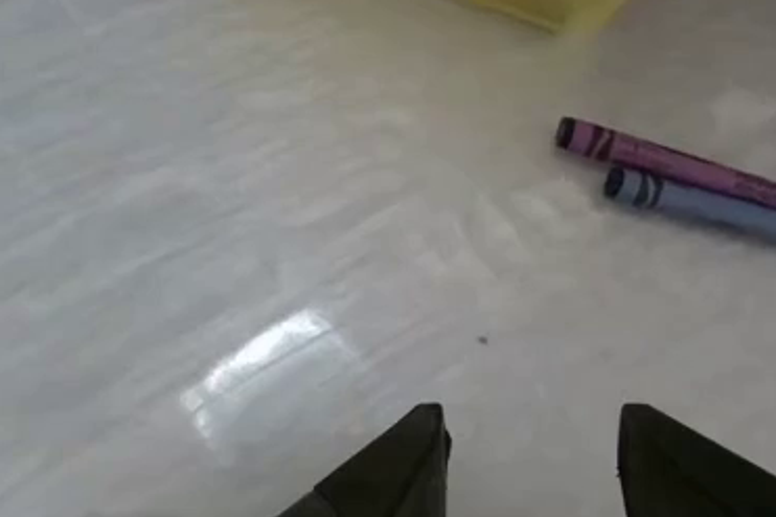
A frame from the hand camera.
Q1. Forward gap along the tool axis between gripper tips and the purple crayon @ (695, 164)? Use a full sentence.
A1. The purple crayon @ (695, 164) lies ahead of the gripper tips, along the gripper axis, by 9.4cm.

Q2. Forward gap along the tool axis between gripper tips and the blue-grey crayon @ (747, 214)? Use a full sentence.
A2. The blue-grey crayon @ (747, 214) lies ahead of the gripper tips, along the gripper axis, by 9.0cm.

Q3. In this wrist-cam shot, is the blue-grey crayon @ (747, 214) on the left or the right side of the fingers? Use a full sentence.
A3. Measured against the claw, the blue-grey crayon @ (747, 214) lies right.

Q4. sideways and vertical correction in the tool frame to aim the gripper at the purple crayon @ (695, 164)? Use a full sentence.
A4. To center the purple crayon @ (695, 164) on the tool axis, the gripper moves 5.2cm to the right and 3.2cm up.

